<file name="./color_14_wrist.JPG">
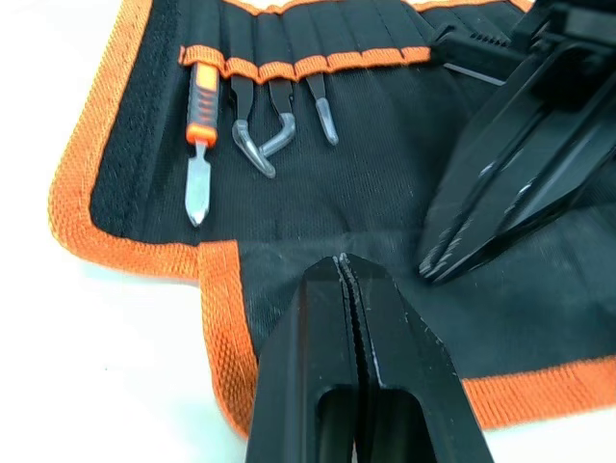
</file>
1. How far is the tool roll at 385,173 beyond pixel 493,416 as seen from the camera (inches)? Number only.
1.6
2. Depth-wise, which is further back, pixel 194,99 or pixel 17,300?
pixel 194,99
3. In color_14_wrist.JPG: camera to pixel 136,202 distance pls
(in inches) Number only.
4.2
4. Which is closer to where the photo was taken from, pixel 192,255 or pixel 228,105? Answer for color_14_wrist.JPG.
pixel 192,255
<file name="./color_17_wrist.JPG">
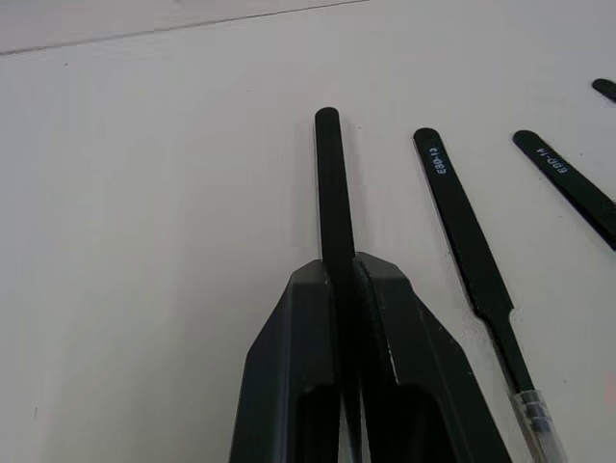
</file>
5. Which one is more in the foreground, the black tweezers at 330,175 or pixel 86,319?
pixel 86,319
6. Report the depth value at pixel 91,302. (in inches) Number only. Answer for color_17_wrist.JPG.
4.0
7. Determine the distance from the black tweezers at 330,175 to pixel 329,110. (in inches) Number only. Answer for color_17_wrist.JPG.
1.3
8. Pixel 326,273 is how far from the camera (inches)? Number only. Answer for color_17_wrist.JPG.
3.5
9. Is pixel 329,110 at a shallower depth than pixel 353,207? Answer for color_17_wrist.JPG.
No
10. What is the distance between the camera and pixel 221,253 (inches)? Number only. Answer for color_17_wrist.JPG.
4.2
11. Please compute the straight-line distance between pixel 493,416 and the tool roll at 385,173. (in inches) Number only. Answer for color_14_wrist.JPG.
2.9
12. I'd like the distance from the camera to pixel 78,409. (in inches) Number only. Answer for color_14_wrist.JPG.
3.2
